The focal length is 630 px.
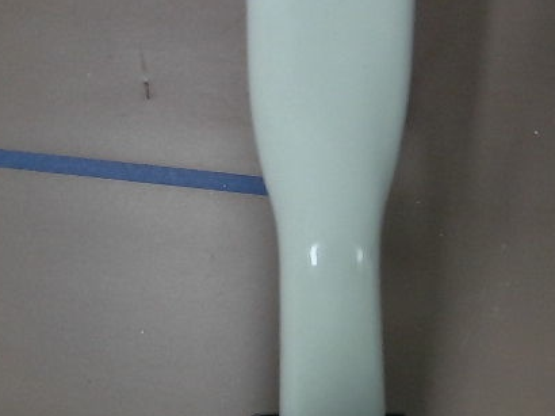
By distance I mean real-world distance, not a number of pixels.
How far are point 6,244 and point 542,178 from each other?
0.30m

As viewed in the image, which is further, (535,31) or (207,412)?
(207,412)

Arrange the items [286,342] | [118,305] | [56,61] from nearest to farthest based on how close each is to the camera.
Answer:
[286,342] → [56,61] → [118,305]

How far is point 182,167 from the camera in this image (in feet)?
1.13

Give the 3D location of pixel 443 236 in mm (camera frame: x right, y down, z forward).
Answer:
(90, 15, 339)

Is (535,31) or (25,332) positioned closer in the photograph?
(535,31)

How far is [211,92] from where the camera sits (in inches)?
13.19

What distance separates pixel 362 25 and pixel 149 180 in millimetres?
225

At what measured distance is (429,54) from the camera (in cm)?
32.1

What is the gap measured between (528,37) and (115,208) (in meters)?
0.24

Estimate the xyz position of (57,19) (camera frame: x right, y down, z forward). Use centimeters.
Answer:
(-11.5, -9.9, 33.5)

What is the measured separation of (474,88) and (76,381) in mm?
283

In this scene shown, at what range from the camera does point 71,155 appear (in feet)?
1.15

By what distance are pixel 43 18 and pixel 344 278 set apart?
0.26 meters

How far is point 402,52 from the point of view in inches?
5.95

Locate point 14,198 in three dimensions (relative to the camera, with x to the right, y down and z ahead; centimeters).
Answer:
(-14.9, -0.5, 35.8)

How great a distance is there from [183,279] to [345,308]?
0.23m

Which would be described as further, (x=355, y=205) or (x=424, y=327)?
(x=424, y=327)

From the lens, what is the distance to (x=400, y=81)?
151mm

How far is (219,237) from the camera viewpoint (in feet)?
1.15

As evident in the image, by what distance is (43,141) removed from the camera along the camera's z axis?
349mm

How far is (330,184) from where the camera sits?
5.76 inches

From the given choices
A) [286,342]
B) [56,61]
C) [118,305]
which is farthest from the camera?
[118,305]
